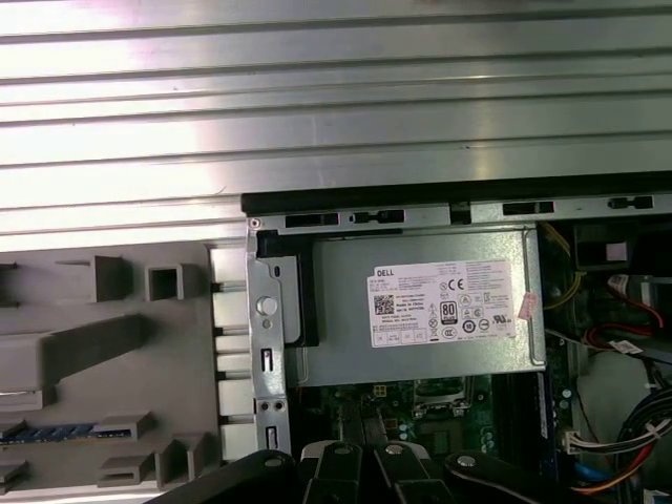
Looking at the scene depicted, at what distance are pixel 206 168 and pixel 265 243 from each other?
0.204 meters

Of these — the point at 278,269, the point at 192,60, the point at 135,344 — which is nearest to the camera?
the point at 278,269

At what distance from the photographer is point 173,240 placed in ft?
1.237

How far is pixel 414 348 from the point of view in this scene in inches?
8.65

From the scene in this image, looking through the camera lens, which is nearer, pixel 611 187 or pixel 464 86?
pixel 611 187

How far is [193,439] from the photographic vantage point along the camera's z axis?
1.178ft

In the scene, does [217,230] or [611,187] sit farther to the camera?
[217,230]

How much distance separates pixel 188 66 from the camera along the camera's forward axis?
1.255 feet

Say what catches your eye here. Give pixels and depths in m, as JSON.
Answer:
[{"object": "power supply", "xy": [420, 316], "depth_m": 0.220}, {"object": "fixture", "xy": [106, 348], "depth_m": 0.312}]

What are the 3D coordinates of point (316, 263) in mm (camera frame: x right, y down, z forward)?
(-10, 3, 219)

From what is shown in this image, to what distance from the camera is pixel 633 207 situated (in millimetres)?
215

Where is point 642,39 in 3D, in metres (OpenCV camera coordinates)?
(0.291, -0.207, 0.391)

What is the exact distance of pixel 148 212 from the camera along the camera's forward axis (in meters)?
0.378

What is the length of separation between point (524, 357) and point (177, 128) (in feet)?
1.117

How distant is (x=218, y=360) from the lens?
373 mm

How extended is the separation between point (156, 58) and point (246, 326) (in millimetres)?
261

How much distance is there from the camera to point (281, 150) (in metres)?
0.382

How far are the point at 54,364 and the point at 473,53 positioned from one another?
1.364ft
